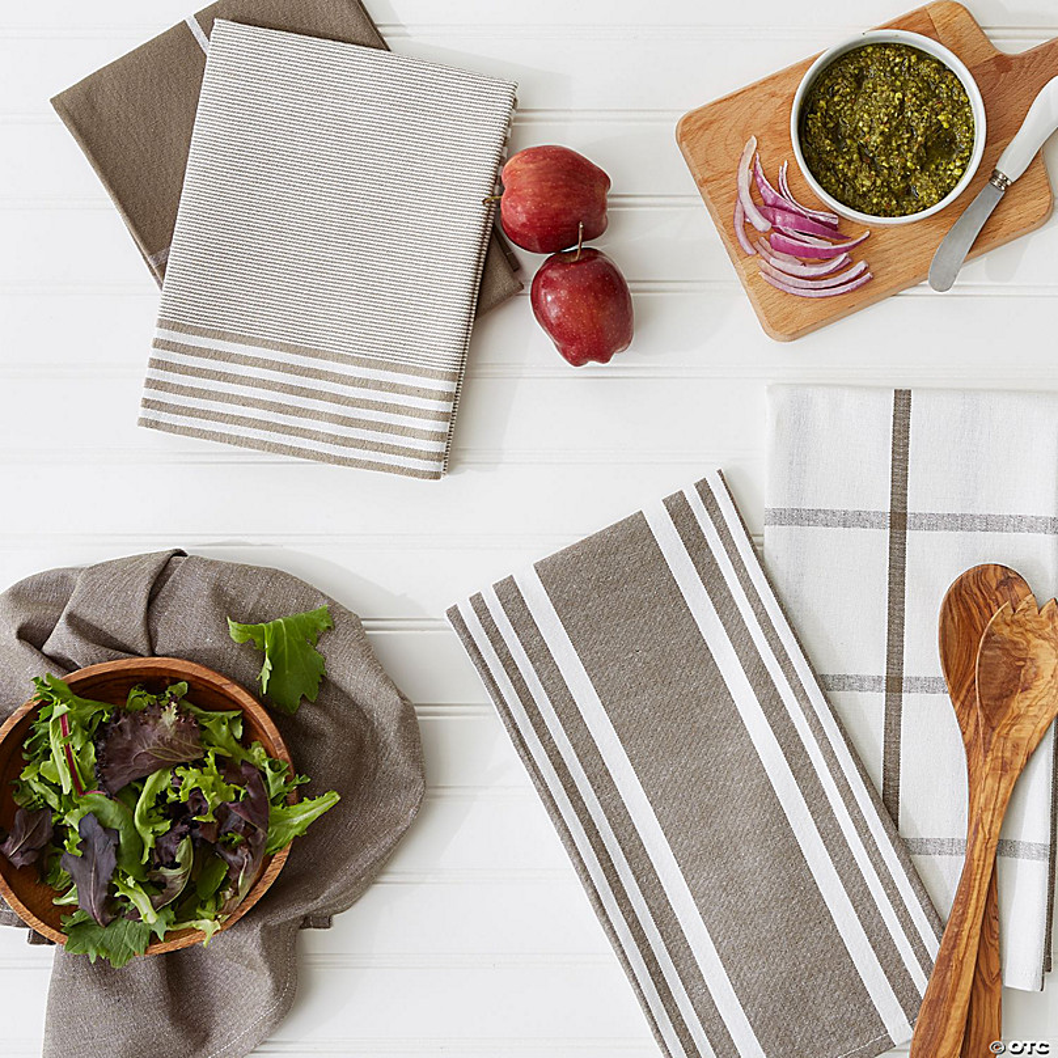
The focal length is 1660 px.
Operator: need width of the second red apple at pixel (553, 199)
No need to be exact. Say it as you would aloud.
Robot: Seventy-five millimetres.
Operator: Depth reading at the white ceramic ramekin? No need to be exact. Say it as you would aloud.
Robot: One thousand one hundred thirty-one millimetres.
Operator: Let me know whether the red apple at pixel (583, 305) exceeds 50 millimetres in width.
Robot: Yep.
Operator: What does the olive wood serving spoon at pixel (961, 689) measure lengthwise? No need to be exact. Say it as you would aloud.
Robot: Three hundred forty millimetres.
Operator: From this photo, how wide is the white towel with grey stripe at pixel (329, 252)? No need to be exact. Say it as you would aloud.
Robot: Two hundred fifteen millimetres.
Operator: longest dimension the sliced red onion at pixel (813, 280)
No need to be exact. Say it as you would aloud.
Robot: Seventy-three millimetres.
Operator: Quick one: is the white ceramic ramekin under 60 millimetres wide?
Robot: Nope.
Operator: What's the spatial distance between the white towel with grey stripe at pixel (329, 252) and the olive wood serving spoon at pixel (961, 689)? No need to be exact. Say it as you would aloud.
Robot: Five hundred thirty-seven millimetres.
